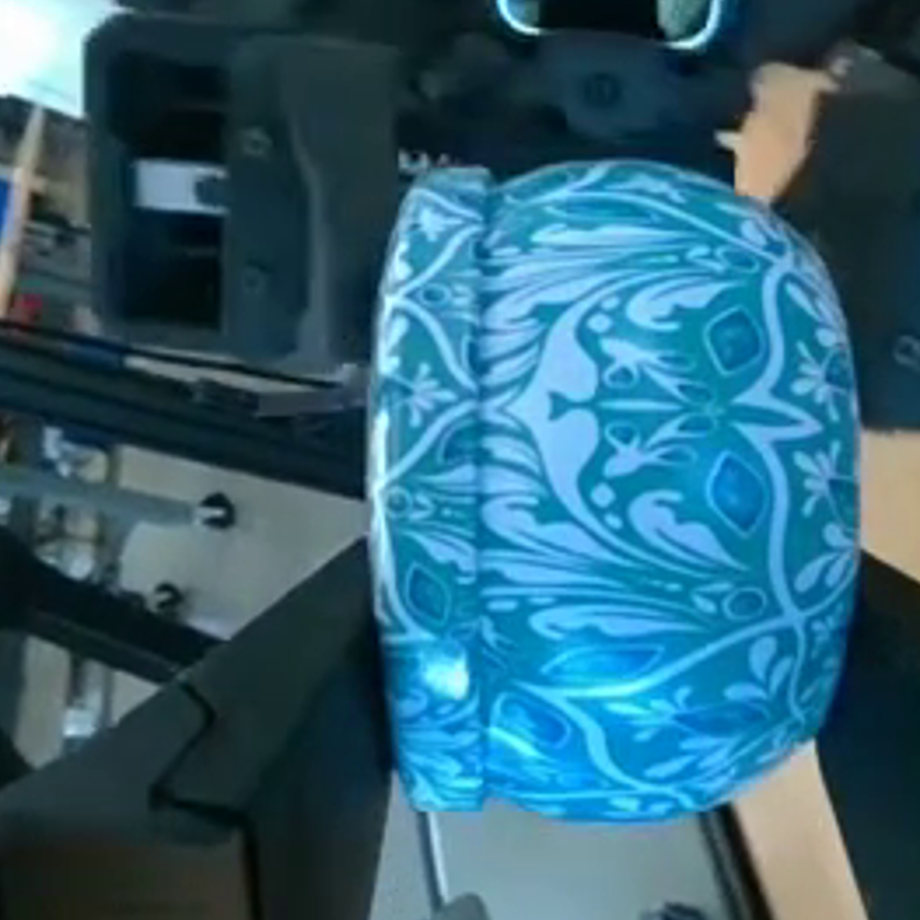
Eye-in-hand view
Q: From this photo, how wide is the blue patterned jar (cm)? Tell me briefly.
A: roughly 3.8 cm
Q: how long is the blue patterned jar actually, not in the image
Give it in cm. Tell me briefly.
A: I'd guess 5.6 cm.
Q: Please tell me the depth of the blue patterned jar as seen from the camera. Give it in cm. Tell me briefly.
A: Somewhere near 8.6 cm.
